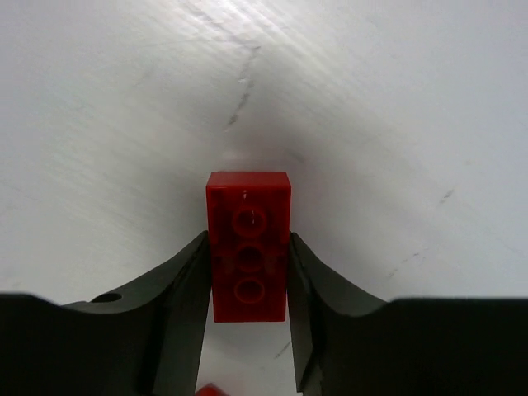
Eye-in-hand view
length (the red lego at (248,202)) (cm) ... 6.4
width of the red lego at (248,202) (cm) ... 3.0
